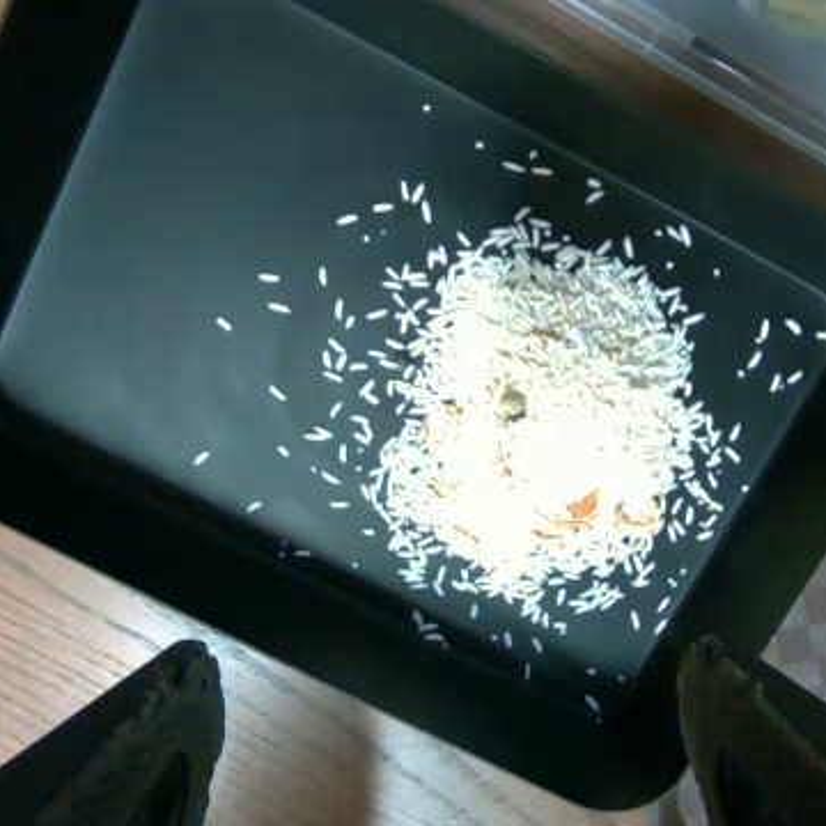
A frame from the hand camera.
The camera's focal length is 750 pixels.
- Euclidean distance to the shallow black tray at 166,276 from fingertips (millimetres): 191
